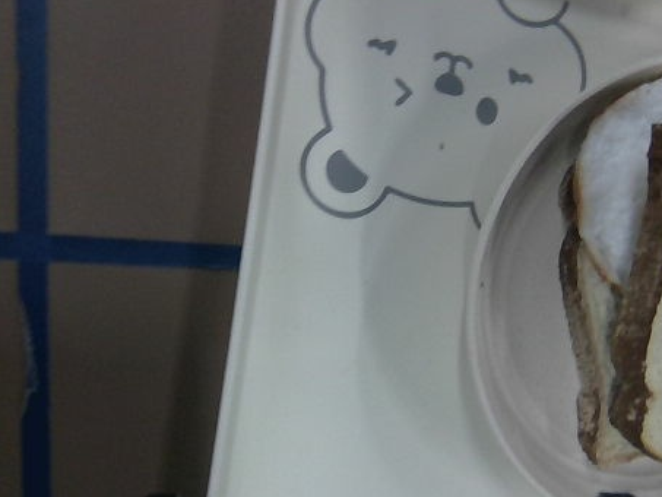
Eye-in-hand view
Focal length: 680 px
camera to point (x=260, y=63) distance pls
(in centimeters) 25.4 cm
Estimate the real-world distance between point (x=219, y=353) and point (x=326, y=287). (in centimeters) 4.9 cm
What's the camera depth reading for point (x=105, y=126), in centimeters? 24.8 cm
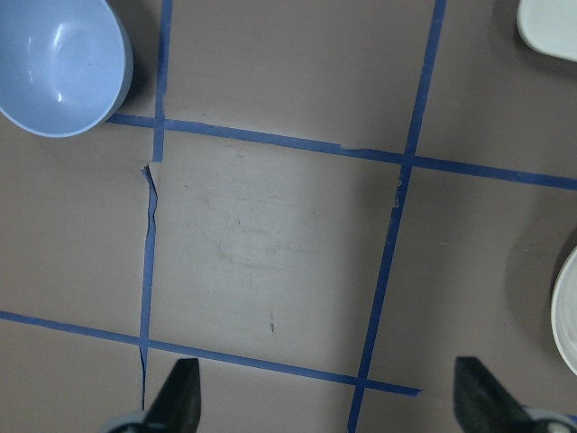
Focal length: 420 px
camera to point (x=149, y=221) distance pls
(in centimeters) 43.0 cm
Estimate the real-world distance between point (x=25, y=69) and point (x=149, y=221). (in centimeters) 17.9 cm
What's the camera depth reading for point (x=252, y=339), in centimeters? 44.8 cm
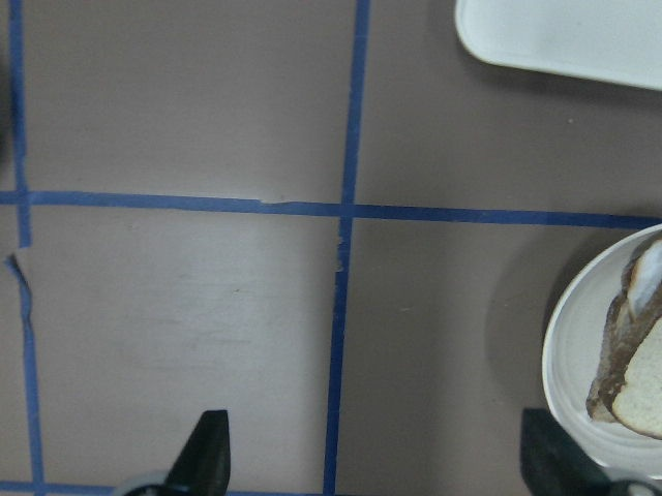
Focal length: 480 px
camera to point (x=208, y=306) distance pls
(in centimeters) 37.0 cm
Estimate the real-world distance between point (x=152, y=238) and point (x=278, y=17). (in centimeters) 18.4 cm
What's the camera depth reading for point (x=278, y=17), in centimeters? 33.2 cm
